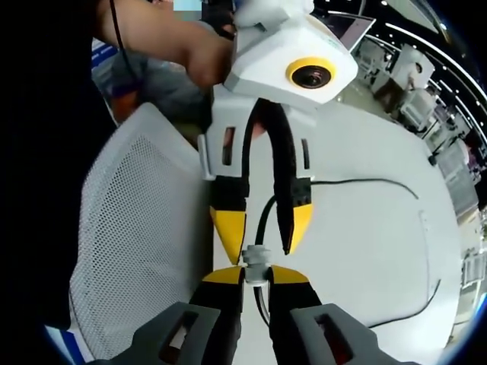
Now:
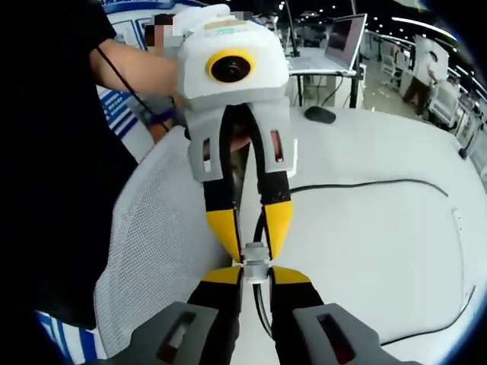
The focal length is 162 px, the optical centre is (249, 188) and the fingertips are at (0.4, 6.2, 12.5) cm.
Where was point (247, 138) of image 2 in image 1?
[263, 135]
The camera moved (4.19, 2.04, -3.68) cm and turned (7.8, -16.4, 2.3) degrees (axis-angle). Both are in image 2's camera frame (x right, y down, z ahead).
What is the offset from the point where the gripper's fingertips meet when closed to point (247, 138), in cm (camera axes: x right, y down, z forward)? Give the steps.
Same point in image 1: (263, 135)
Lens distortion: small
With the camera's turn undone = (263, 135) rotated by (-7.8, 16.4, -2.3) degrees = (309, 155)
Disparity in x = 309 − 247 = 62 px
Pixels from centre = 309 − 249 = 60 px
Depth = (focal length × move right − pixels from centre × move ahead) ÷ disparity = (162 × 4.19 − 60 × (-3.68)) ÷ 62 = (678.78 − (-220.8)) ÷ 62 = 899.58 ÷ 62 = 14.5 cm
Right of the camera = (x − centre x) × depth ÷ focal length = (247 − 249) × 14.5 ÷ 162 = -0.2 cm
Down from the camera = (y − centre y) × depth ÷ focal length = (138 − 188) × 14.5 ÷ 162 = -4.5 cm
Offset = (right, down, depth) − fingertips = (-0.2, -4.5, 14.5) − (0.4, 6.2, 12.5) = (-0.6, -10.7, 2.0) cm
Between the fingers? no
